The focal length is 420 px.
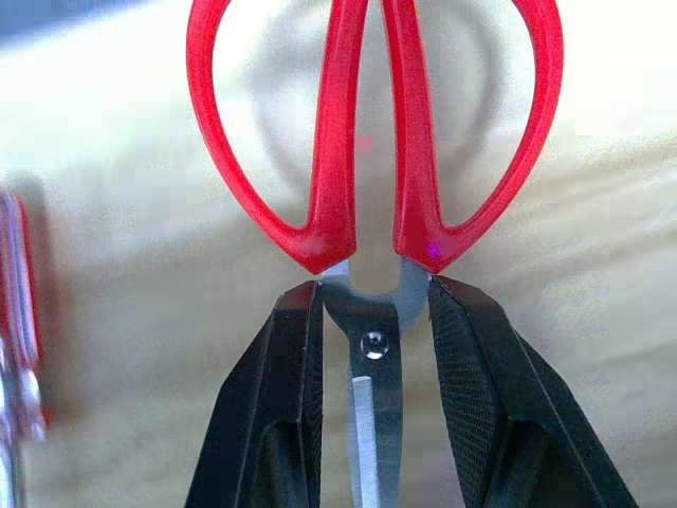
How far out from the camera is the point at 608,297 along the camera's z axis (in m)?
0.12

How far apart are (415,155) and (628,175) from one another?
87mm

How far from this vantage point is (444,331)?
0.283 ft

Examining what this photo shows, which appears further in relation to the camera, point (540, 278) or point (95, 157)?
point (95, 157)

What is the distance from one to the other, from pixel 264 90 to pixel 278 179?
34 mm

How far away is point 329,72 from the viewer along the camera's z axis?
0.09m

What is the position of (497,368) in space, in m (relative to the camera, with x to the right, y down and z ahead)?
(0.026, 0.018, 0.064)

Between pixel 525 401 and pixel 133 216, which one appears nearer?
pixel 525 401

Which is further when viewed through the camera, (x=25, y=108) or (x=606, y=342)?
(x=25, y=108)

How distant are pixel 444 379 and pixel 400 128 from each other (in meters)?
0.05

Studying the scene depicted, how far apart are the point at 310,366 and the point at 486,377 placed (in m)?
0.03

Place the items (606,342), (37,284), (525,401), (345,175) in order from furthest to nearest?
(37,284) → (606,342) → (345,175) → (525,401)

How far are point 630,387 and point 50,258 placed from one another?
191 millimetres

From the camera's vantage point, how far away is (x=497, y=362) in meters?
0.07

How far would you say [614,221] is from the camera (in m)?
0.13

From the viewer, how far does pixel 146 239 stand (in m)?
0.14

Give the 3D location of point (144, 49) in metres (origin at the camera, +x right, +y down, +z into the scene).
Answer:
(-0.072, -0.078, 0.154)

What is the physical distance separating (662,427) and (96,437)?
6.65 inches

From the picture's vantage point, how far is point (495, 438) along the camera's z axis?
0.198 ft

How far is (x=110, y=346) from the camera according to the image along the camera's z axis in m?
0.14

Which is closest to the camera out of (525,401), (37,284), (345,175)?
(525,401)

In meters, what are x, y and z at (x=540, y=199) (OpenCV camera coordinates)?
(0.065, -0.018, 0.130)

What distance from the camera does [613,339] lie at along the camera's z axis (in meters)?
0.12
